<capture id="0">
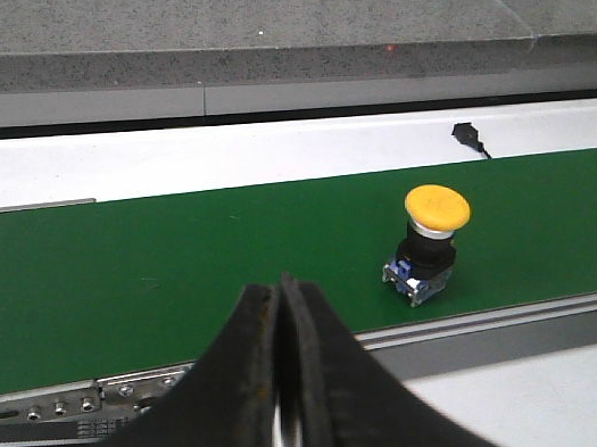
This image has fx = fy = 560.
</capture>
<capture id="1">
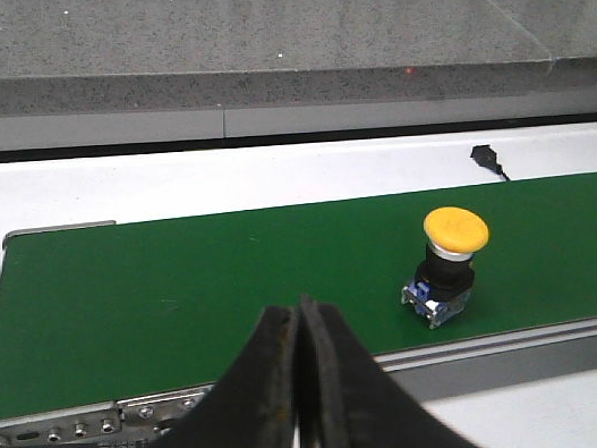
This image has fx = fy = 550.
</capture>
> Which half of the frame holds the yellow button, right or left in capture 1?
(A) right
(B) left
A
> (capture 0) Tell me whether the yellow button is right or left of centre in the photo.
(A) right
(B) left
A
